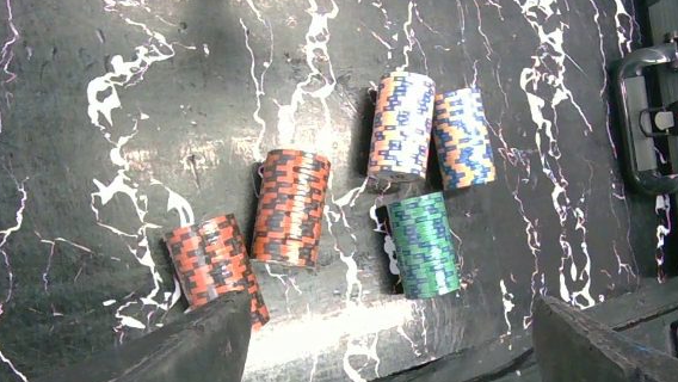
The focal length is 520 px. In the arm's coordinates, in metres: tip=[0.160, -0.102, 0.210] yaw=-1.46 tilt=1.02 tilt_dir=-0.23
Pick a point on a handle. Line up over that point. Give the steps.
Handle: pixel (654, 183)
Where the gripper would land: (239, 283)
Error right in the image: about 0.368 m
Error up in the image: about 0.091 m
Image right, in the arm's axes = (cos(yaw), sin(yaw)) = (cos(-1.46), sin(-1.46)) = (0.111, -0.994)
Image up, in the arm's axes = (-sin(yaw), cos(yaw)) = (0.994, 0.111)
Move = error right * image right + error up * image up = 0.368 * (0.111, -0.994) + 0.091 * (0.994, 0.111) = (0.131, -0.356) m
Goal = tip + move = (0.160, -0.102) + (0.131, -0.356) = (0.291, -0.458) m
Length of the move = sqrt(0.131^2 + (-0.356)^2) = 0.379 m
Already lined up (within 0.02 m)? 0.379 >= 0.02, so no
